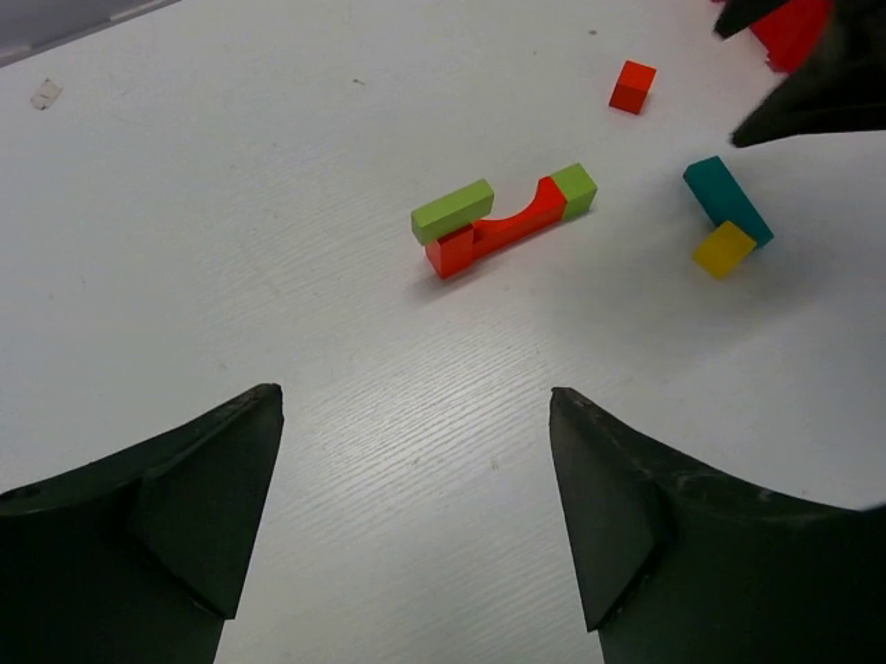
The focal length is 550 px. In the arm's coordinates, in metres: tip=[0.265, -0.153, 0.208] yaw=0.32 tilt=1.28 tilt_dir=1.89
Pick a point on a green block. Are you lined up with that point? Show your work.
Green block: at (453, 210)
Where the gripper would land if lowered straight down: (425, 489)
Offset right in the image ≈ 0.016 m
Offset up in the image ≈ 0.150 m
Image right, in the arm's axes = (cos(yaw), sin(yaw)) = (cos(0.32), sin(0.32)) = (0.949, 0.315)
Image up, in the arm's axes = (-sin(yaw), cos(yaw)) = (-0.315, 0.949)
Move = offset right × image right + offset up × image up = 0.016 × (0.949, 0.315) + 0.150 × (-0.315, 0.949) = (-0.032, 0.147) m
Target = tip + move = (0.265, -0.153) + (-0.032, 0.147) = (0.233, -0.006) m
Distance to move = √((-0.032)² + 0.147²) = 0.150 m
Lined up (within 0.02 m)? 0.150 ≥ 0.02, so no
